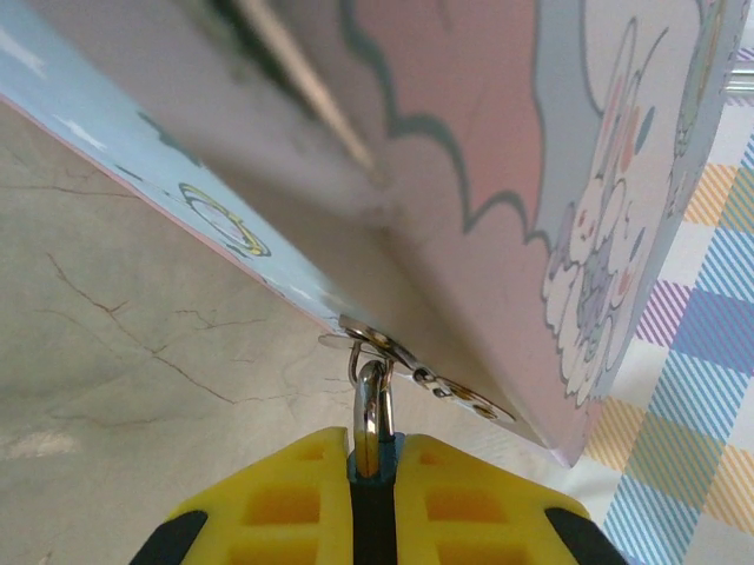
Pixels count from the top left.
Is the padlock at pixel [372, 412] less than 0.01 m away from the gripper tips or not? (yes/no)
no
